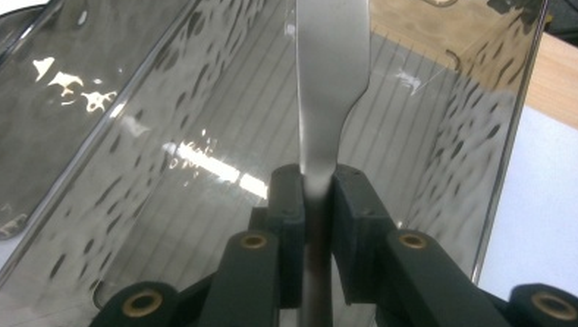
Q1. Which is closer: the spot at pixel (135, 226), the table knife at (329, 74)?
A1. the table knife at (329, 74)

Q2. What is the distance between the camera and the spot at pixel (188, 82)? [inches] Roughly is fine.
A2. roughly 7 in

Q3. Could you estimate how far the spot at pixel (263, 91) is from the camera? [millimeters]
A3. roughly 215 mm

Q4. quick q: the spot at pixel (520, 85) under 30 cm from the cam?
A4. yes

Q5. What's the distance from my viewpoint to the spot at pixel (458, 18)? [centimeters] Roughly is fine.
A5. roughly 21 cm

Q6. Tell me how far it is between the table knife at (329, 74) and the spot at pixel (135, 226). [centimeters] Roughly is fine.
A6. roughly 15 cm

